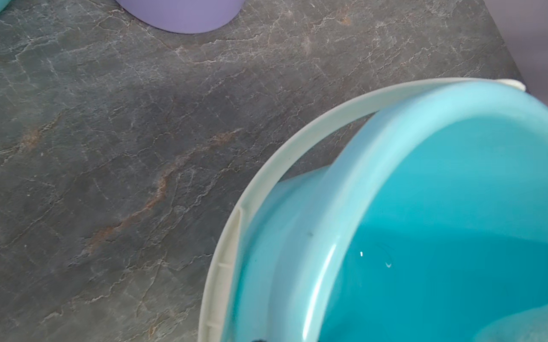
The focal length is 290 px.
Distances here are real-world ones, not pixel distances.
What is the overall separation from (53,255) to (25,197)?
51 mm

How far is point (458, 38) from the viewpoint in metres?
0.473

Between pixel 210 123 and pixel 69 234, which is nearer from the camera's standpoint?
pixel 69 234

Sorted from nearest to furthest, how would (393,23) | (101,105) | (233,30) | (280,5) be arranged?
(101,105) → (233,30) → (280,5) → (393,23)

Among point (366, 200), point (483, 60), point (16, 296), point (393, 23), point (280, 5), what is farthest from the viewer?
point (483, 60)

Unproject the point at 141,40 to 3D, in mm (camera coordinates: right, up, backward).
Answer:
(-137, 126, -312)

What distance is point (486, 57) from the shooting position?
484 mm

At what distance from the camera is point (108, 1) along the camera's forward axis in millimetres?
314

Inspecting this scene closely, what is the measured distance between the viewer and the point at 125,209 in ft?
0.853

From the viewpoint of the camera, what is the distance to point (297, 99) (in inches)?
13.69

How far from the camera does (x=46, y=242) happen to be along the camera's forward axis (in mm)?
236

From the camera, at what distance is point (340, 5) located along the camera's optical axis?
0.410 metres

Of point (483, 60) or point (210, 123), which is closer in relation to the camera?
point (210, 123)

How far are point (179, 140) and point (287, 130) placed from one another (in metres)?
0.118

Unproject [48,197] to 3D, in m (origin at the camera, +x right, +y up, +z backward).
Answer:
(-0.191, -0.022, -0.246)

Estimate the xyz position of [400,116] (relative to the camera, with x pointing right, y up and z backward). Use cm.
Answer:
(3.5, 1.4, -8.1)

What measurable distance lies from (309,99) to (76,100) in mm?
240

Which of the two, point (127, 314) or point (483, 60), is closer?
point (127, 314)

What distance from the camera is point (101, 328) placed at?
0.750 feet

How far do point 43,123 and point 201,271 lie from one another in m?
0.186

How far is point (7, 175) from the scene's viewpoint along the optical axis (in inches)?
9.53

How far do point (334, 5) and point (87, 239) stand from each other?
1.289 ft

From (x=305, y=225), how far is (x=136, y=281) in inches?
8.95
